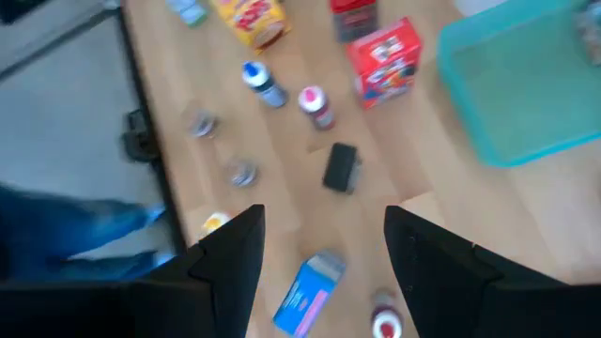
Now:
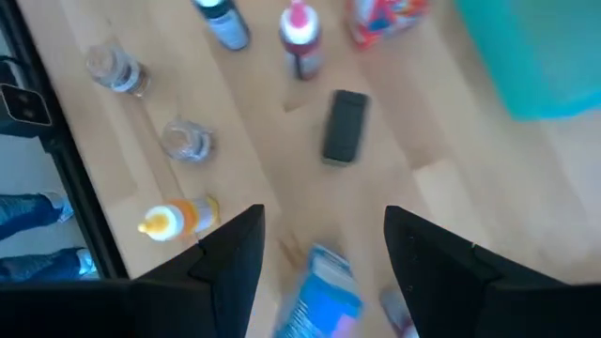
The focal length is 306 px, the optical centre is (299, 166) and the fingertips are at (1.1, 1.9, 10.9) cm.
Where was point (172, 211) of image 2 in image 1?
[224, 218]
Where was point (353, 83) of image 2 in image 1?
[359, 133]
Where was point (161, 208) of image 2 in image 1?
[218, 215]
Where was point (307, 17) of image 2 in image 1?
[316, 95]
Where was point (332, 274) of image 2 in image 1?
[321, 266]
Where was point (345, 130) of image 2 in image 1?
[339, 170]
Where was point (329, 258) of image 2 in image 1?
[324, 257]
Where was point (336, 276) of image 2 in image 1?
[322, 267]
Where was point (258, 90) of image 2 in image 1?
[290, 137]
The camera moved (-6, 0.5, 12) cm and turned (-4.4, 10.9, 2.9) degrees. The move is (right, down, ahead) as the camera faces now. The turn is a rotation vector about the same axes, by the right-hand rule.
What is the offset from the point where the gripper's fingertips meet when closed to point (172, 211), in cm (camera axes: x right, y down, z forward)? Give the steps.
Match in image 1: (224, 218)
Lens distortion: small, but there's too little parallax to triangulate reliably
Depth by eye ≈ 24.2 cm
Right of the camera = (x − centre x) × depth ÷ focal length = (172 − 299) × 24.2 ÷ 306 = -10.0 cm
Down from the camera = (y − centre y) × depth ÷ focal length = (211 − 166) × 24.2 ÷ 306 = 3.6 cm
Offset = (right, down, depth) − fingertips = (-10.0, 3.6, 24.2) − (1.1, 1.9, 10.9) = (-11.1, 1.7, 13.3) cm
Is that point where the fingertips would close? no
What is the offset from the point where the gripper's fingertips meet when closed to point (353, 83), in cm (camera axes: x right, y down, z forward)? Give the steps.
Match in image 1: (359, 133)
Lens distortion: small
Corrected for the turn = (359, 133) rotated by (4.4, -10.9, -2.9) degrees = (298, 108)
Disparity in x = 298 − 353 = -55 px
Pixels from centre = 298 − 299 = -1 px
Depth = (focal length × move right − pixels from centre × move ahead) ÷ disparity = (306 × (-6) − (-1) × 12) ÷ (-55) = (-1836 − (-12)) ÷ (-55) = -1824 ÷ (-55) = 33.2 cm
Right of the camera = (x − centre x) × depth ÷ focal length = (353 − 299) × 33.2 ÷ 306 = 5.9 cm
Down from the camera = (y − centre y) × depth ÷ focal length = (83 − 166) × 33.2 ÷ 306 = -9.0 cm
Offset = (right, down, depth) − fingertips = (5.9, -9.0, 33.2) − (1.1, 1.9, 10.9) = (4.8, -10.9, 22.3) cm
Is that point where the fingertips would close? no
